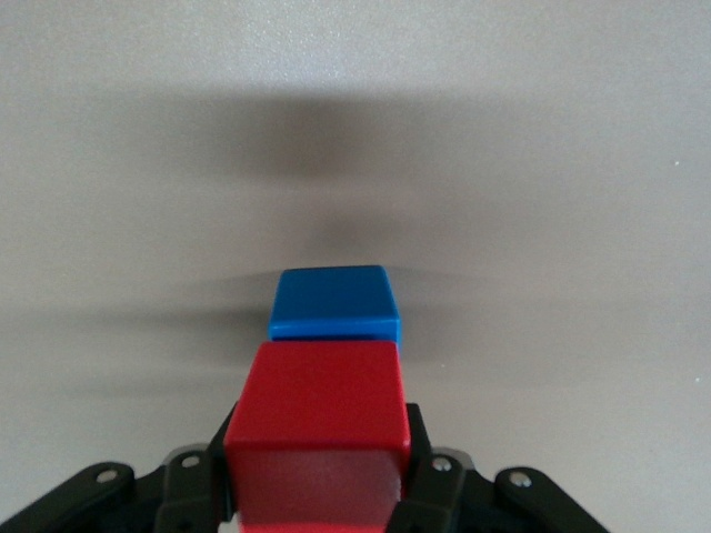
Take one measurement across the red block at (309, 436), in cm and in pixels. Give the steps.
Actual size ≈ 5.1 cm
Opposite edges: (226, 436), (409, 436)
Apparent size = 409 − 226 = 183 px
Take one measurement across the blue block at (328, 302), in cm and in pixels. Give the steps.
Actual size ≈ 4.9 cm
Opposite edges: (275, 302), (396, 304)
Apparent size = √((396 − 275)² + (304 − 302)²) = 121 px
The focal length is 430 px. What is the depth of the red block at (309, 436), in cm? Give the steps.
Distance = focal length × actual size ÷ apparent size = 430 × 5.1 ÷ 183 = 12.0 cm
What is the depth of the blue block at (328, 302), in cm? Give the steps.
Distance = focal length × actual size ÷ apparent size = 430 × 4.9 ÷ 121 = 17.4 cm
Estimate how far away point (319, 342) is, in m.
0.160
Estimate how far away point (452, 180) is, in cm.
19.0
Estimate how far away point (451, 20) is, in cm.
16.6
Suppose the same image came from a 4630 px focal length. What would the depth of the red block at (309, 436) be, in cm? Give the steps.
Distance = focal length × actual size ÷ apparent size = 4630 × 5.1 ÷ 183 = 129.0 cm
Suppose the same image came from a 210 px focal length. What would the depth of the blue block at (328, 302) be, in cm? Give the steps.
Distance = focal length × actual size ÷ apparent size = 210 × 4.9 ÷ 121 = 8.5 cm
